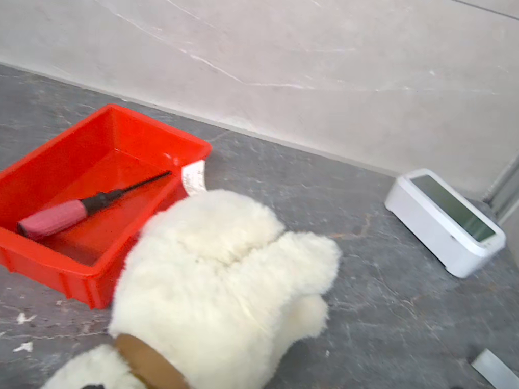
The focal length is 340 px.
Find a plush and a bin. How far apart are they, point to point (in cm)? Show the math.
Plush: pixel (221, 260), depth ≈ 22.9 cm
Bin: pixel (40, 265), depth ≈ 24.8 cm
Offset in the image plane ≈ 13.4 cm
Depth offset = 24.8 - 22.9 = 1.9 cm
Distance = sqrt(offset in the image plane^2 + depth offset^2) = sqrt(13.4^2 + 1.9^2) = 13.5 cm
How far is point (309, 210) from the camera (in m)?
0.431
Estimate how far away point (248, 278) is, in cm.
21.6
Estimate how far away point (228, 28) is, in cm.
47.4
